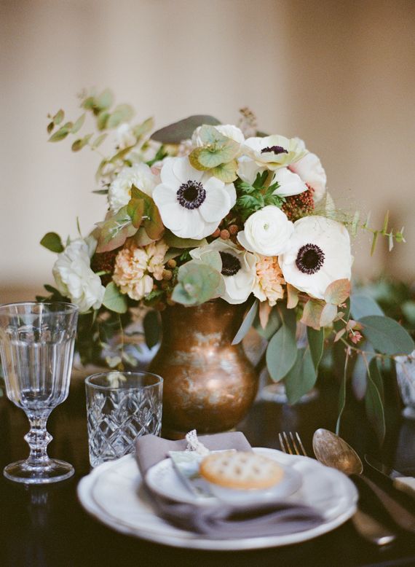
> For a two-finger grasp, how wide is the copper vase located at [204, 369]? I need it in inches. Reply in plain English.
The copper vase located at [204, 369] measures 5.9 in across.
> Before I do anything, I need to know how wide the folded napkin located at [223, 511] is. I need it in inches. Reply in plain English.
The estimated width of the folded napkin located at [223, 511] is 3.5 in.
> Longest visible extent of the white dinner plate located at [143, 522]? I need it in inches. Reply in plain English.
The actual length of the white dinner plate located at [143, 522] is close to 9.8 in.
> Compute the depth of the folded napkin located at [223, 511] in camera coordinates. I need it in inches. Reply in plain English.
Seen from the camera, the folded napkin located at [223, 511] lies at a depth of 33.3 in.
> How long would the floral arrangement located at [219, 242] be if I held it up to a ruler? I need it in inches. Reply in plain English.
Lengthwise, the floral arrangement located at [219, 242] comes in at around 18.9 in.
